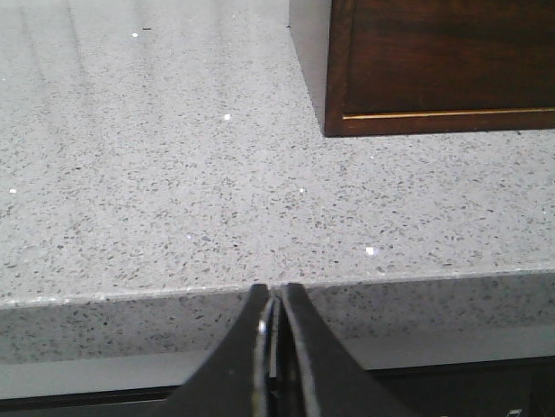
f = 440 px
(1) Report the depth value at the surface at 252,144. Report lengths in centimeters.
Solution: Measured from the camera, the surface at 252,144 is 27.6 centimeters away.
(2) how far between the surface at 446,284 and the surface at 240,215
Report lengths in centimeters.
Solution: The segment joining the surface at 446,284 and the surface at 240,215 has a length of 9.8 centimeters.
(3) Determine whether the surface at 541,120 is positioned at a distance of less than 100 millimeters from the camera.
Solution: no
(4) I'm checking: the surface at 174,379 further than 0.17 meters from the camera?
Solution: yes
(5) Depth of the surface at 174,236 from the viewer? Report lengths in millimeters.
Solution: The surface at 174,236 appears at a camera distance of 209 millimeters.
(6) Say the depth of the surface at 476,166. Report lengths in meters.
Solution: From where the picture was taken, the surface at 476,166 is about 0.251 meters away.
